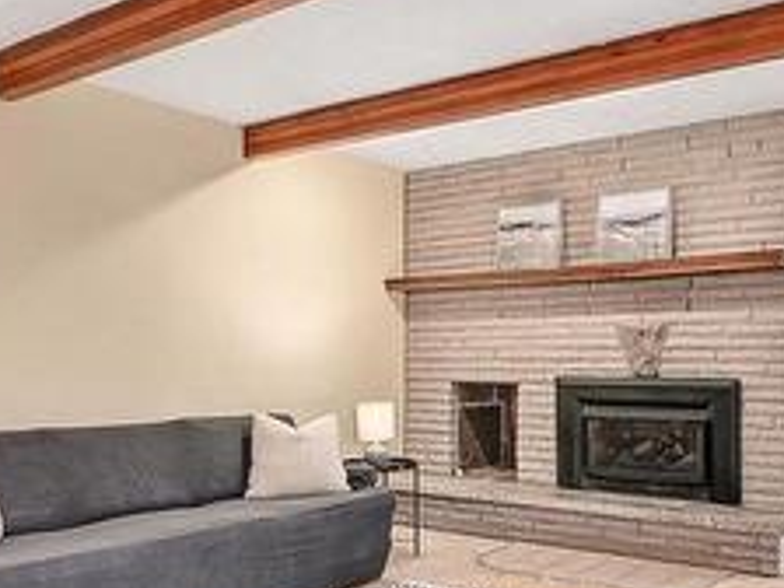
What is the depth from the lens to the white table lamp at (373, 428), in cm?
543.8
